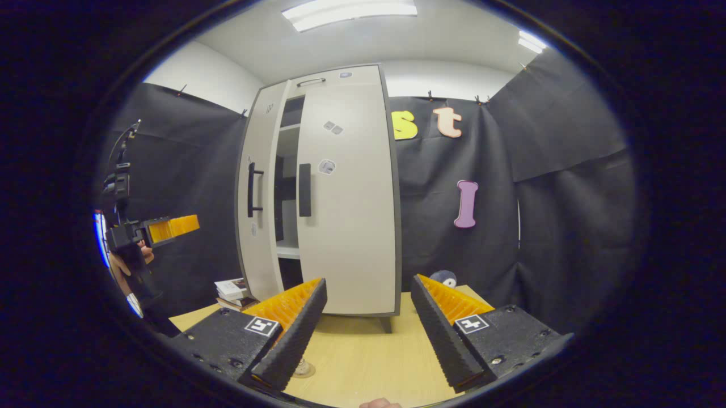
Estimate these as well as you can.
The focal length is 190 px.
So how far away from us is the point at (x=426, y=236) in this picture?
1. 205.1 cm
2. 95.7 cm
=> 2
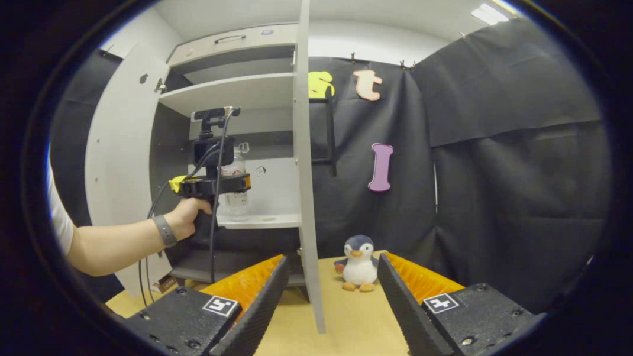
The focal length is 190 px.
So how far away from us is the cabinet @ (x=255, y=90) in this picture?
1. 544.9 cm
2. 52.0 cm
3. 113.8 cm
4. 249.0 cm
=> 2
